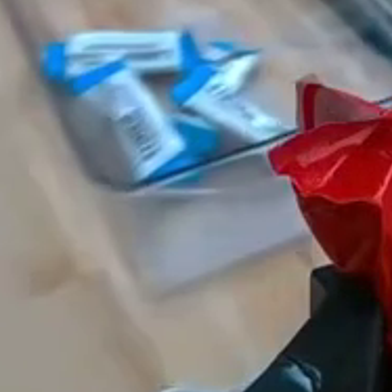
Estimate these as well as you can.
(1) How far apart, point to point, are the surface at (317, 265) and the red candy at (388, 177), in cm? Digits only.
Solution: 27
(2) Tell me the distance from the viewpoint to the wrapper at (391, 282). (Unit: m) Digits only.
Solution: 0.09
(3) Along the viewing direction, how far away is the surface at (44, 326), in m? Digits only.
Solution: 0.34
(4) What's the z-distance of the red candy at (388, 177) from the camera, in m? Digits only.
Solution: 0.09
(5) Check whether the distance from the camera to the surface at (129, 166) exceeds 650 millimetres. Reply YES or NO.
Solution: NO
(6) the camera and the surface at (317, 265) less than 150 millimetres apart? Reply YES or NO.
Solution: NO
